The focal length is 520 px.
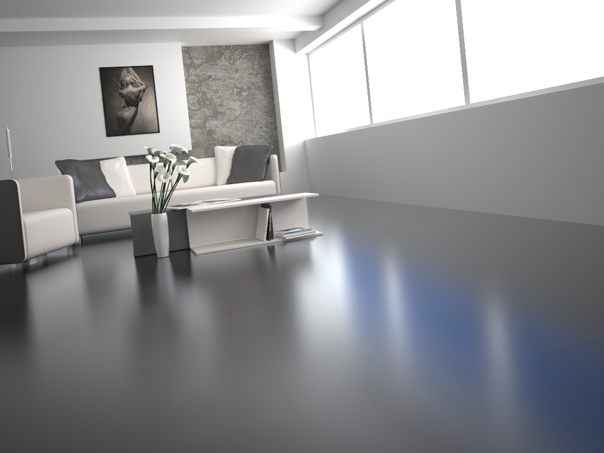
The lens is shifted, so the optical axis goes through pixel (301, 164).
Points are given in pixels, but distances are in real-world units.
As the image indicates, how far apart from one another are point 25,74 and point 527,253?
6.89 metres

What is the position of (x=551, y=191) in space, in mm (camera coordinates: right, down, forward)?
(1717, 188, 3578)

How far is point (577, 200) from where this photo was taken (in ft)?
11.1

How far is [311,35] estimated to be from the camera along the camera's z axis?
7641 millimetres

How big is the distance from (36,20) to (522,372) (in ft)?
20.7

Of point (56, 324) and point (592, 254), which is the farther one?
point (592, 254)

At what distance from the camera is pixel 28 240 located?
3.81 m

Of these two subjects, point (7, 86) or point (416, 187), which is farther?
point (7, 86)

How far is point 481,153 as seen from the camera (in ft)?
13.9

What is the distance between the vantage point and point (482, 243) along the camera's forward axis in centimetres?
303

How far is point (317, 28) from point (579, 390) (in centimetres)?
646

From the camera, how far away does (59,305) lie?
8.45 feet

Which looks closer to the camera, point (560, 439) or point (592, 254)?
point (560, 439)

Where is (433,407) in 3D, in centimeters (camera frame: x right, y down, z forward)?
(31, 57, 121)

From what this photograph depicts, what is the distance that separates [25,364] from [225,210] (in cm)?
228

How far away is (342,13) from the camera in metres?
6.53

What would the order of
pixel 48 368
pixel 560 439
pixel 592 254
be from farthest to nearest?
1. pixel 592 254
2. pixel 48 368
3. pixel 560 439

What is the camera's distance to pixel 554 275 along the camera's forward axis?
7.28 feet

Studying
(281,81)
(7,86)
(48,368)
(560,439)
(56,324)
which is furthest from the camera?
(281,81)

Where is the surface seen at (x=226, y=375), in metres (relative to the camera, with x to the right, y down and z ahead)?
(-0.22, 0.62, 1.52)

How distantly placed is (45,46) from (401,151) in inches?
204

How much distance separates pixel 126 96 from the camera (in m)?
7.55

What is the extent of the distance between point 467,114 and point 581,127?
116cm
